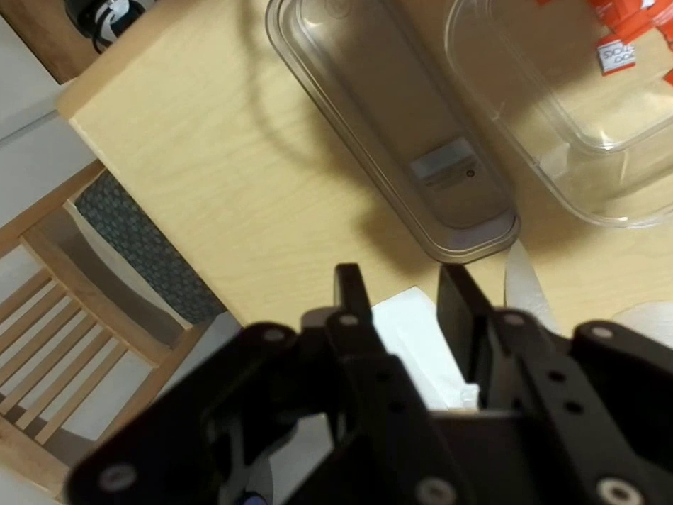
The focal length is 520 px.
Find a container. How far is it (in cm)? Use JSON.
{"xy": [380, 92], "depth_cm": 42.2}
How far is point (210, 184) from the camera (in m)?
0.533
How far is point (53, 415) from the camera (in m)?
1.100
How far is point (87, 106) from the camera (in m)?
0.517
